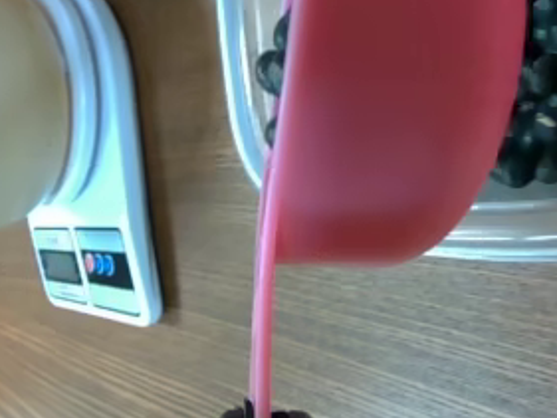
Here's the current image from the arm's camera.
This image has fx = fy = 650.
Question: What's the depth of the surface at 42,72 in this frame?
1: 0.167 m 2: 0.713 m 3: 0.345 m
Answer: 3: 0.345 m

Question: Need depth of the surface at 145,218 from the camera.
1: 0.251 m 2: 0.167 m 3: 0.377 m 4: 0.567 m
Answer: 3: 0.377 m

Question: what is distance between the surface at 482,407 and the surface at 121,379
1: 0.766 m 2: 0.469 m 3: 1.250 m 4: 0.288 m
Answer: 4: 0.288 m

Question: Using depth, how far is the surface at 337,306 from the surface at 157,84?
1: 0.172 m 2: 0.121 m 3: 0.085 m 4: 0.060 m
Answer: 1: 0.172 m

